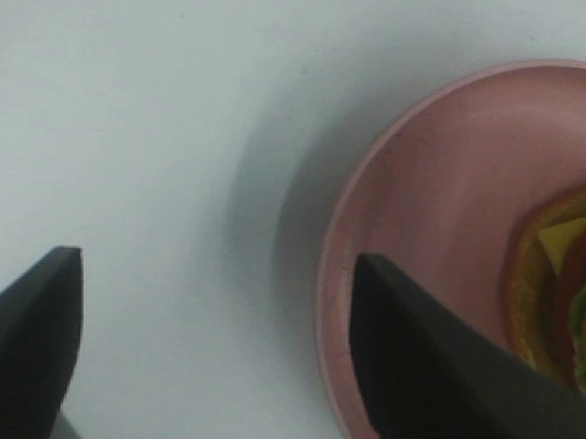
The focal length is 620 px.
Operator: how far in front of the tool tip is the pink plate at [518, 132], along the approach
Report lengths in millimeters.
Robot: 156 mm
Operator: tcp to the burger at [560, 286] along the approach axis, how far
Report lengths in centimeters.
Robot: 8.9 cm
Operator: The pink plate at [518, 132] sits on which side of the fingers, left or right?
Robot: right
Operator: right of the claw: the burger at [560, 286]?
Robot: yes
